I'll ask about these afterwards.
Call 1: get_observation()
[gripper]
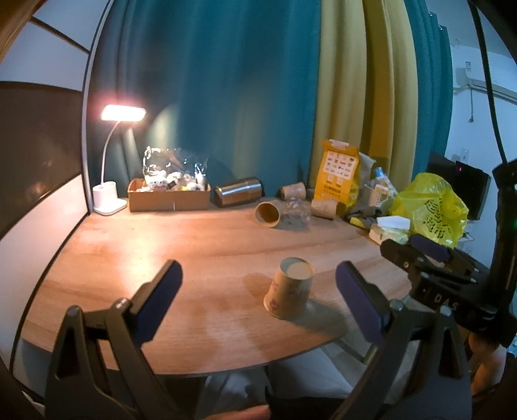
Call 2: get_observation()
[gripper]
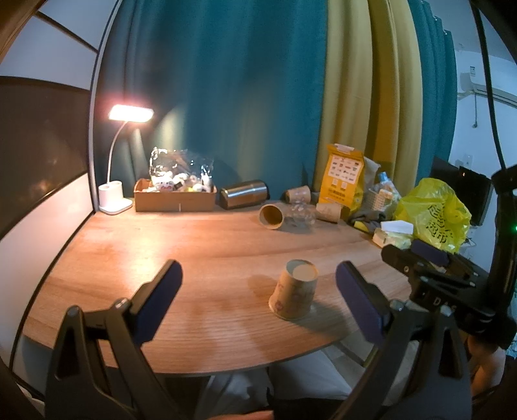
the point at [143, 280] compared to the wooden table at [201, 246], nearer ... The point at [143, 280].
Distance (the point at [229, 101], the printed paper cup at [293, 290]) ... 59.2 centimeters.
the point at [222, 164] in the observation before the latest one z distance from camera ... 69.0 centimeters.
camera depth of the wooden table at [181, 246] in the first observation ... 41.2 centimeters.
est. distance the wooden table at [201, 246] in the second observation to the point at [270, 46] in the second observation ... 67.9 centimeters.
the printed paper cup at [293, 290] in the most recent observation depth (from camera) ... 26.0 centimeters.
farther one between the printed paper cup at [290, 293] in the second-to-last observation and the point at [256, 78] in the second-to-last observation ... The point at [256, 78] in the second-to-last observation.
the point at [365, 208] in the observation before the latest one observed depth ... 58.8 centimeters.
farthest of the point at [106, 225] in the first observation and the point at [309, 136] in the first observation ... The point at [309, 136] in the first observation.
